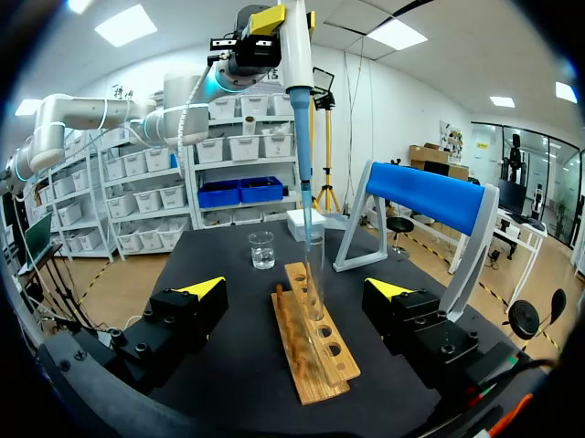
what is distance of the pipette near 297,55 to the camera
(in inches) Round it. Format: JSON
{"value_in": 5}
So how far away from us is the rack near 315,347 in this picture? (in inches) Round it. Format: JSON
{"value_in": 7}
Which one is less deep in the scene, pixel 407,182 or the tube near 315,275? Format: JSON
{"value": "tube near 315,275"}
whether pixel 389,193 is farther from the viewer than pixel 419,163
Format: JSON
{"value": false}
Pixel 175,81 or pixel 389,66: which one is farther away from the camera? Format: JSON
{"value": "pixel 389,66"}
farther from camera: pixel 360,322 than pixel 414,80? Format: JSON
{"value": false}
